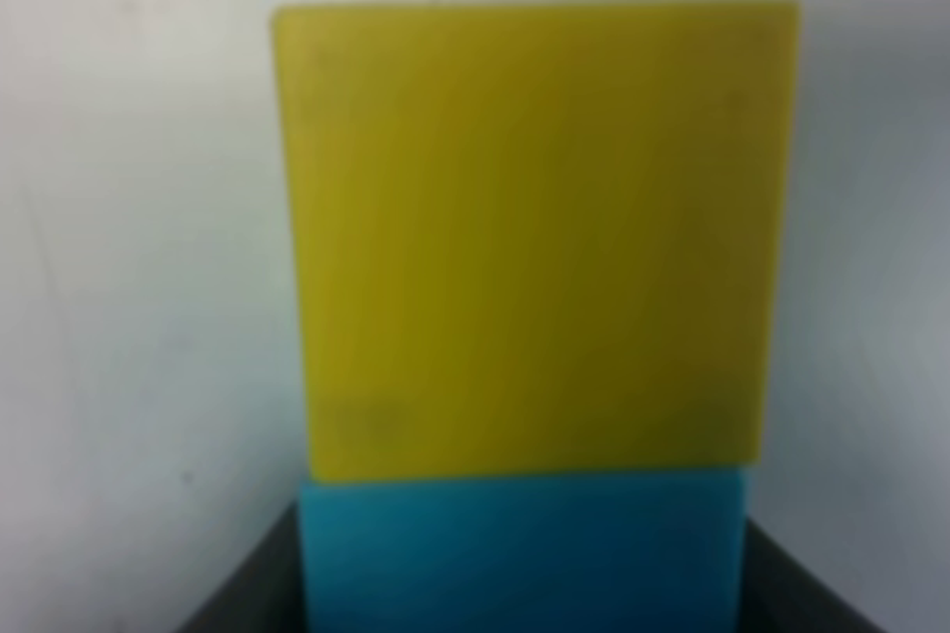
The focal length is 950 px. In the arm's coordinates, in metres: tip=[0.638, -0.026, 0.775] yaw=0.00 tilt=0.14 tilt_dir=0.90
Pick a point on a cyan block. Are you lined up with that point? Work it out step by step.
Cyan block: pixel (523, 577)
Spot straight below the gripper: (484, 546)
Error right in the image ≈ 0.000 m
Error up in the image ≈ 0.009 m (measured in the arm's xy plane; from this camera angle, the point appears below the landing spot)
Image right, in the arm's axes = (cos(yaw), sin(yaw)) = (cos(0.00), sin(0.00)) = (1.000, 0.000)
Image up, in the arm's axes = (-sin(yaw), cos(yaw)) = (0.000, 1.000)
Move = error right · image right + error up · image up = 0.000 · (1.000, 0.000) + 0.009 · (0.000, 1.000) = (0.000, 0.009) m
New position = tip + move = (0.638, -0.026) + (0.000, 0.009) = (0.638, -0.017) m
Distance to move = √(0.000² + 0.009²) = 0.009 m
Lined up (within 0.02 m)? 0.009 < 0.02, so yes
